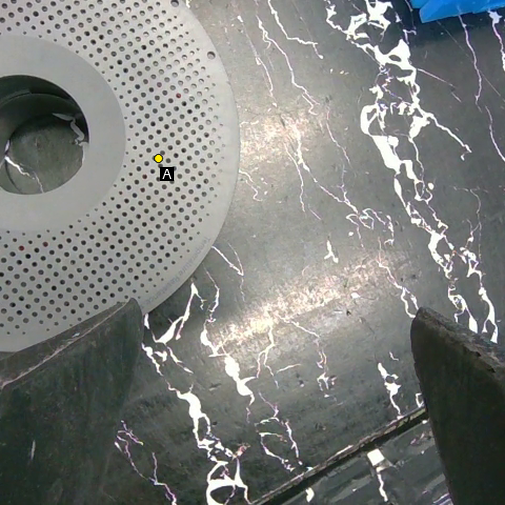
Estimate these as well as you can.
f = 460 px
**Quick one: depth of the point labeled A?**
The depth is 22.0 cm.

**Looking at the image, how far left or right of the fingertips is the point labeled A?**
Close to 5.7 cm to the left.

